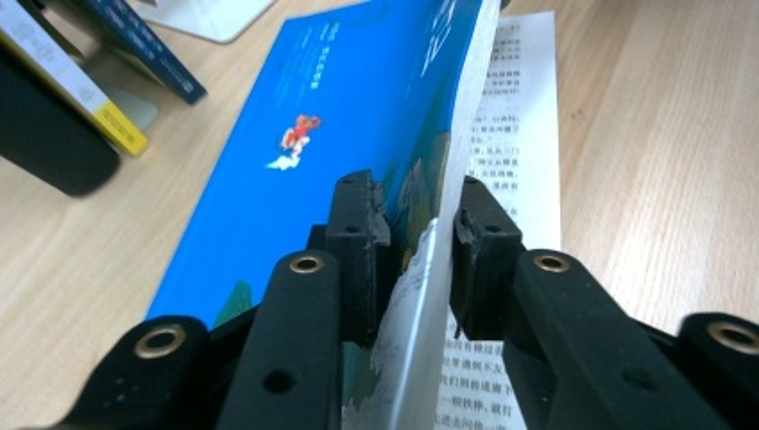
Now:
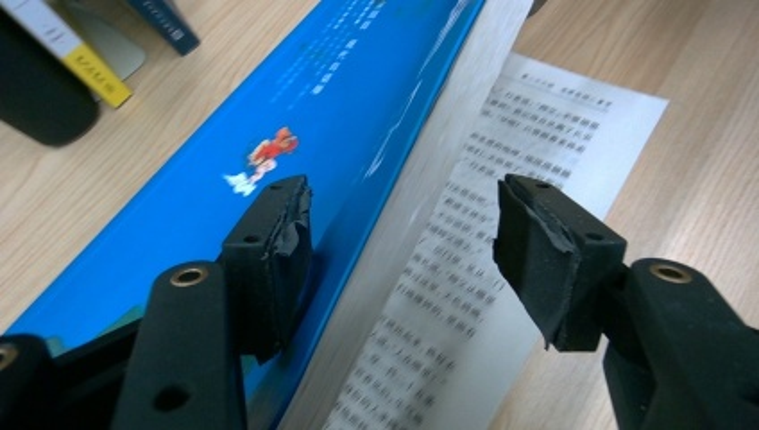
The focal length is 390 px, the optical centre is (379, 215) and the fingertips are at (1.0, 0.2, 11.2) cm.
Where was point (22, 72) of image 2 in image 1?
[56, 129]
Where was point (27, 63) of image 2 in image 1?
[61, 121]
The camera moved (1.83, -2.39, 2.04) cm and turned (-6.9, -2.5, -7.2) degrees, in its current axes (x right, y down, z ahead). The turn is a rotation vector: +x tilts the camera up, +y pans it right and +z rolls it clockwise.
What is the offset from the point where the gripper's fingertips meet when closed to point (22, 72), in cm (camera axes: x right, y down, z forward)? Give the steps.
Same point in image 1: (56, 129)
Lens distortion: small
Corrected for the turn = (56, 129) rotated by (6.9, 2.5, 7.2) degrees = (88, 42)
Parallax in x = 88 − 22 = 66 px
Pixels from centre = 88 − 379 = -291 px
Depth = (focal length × move right − pixels from centre × move ahead) / parallax = (390 × 1.83 − (-291) × 2.04) / 66 = (713.7 − (-593.64)) / 66 = 1307.34 / 66 = 19.8 cm
Right of the camera ≈ -18.3 cm
Down from the camera ≈ -7.3 cm
Offset = (right, down, depth) − fingertips = (-18.3, -7.3, 19.8) − (1.0, 0.2, 11.2) = (-19.3, -7.5, 8.6) cm
Between the fingers? no
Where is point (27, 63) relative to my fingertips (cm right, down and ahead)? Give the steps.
Same point in image 1: (61, 121)
Lens distortion: small
Corrected for the turn = (61, 121) rotated by (6.9, 2.5, 7.2) degrees = (93, 35)
Parallax in x = 93 − 27 = 66 px
Pixels from centre = 93 − 379 = -286 px
Depth = (focal length × move right − pixels from centre × move ahead) / parallax = (390 × 1.83 − (-286) × 2.04) / 66 = (713.7 − (-583.44)) / 66 = 1297.14 / 66 = 19.7 cm
Right of the camera = (x − centre x) × depth / focal length = (27 − 379) × 19.7 / 390 = -17.8 cm
Down from the camera = (y − centre y) × depth / focal length = (63 − 215) × 19.7 / 390 = -7.7 cm
Offset = (right, down, depth) − fingertips = (-17.8, -7.7, 19.7) − (1.0, 0.2, 11.2) = (-18.8, -7.9, 8.5) cm
Between the fingers? no
